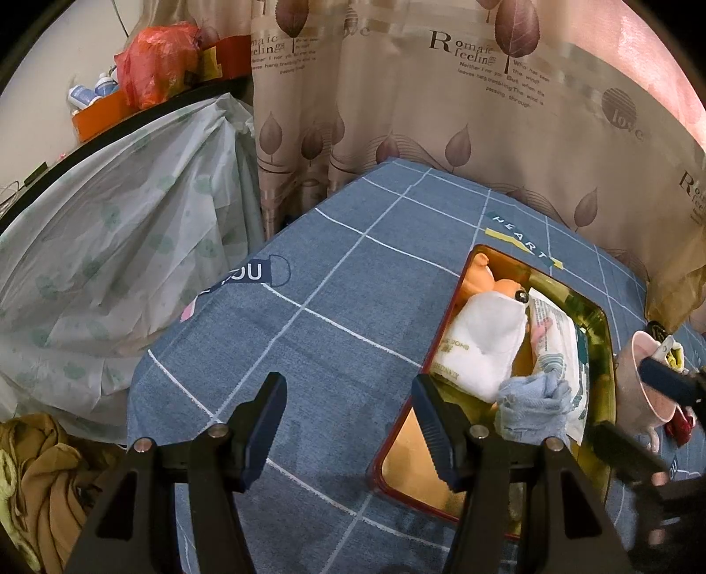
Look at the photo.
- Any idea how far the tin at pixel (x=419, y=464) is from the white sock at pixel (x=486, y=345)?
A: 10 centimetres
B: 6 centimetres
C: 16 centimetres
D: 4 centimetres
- A
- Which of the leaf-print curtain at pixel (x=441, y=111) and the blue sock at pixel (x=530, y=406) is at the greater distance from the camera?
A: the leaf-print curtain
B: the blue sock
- A
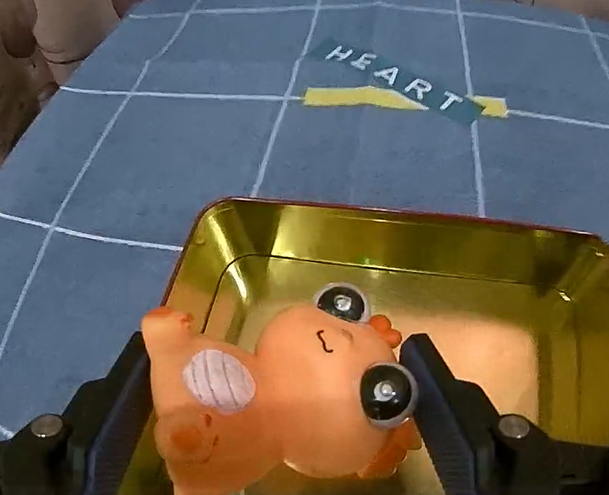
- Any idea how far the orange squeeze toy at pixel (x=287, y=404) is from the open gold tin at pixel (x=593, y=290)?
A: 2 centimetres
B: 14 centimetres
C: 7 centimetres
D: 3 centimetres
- B
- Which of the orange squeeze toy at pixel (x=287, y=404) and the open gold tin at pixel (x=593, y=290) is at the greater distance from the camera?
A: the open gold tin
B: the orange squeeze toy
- A
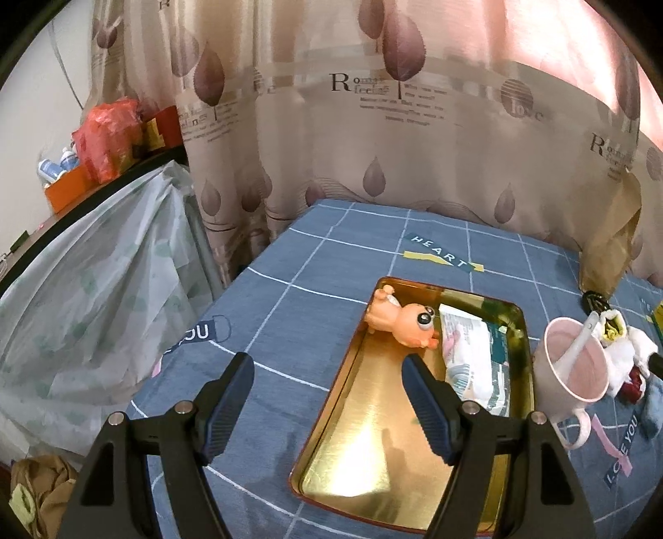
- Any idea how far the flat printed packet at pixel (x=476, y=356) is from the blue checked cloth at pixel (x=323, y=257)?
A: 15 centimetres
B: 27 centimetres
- B
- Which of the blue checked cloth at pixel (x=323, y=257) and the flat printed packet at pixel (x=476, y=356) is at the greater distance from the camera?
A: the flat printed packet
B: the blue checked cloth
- B
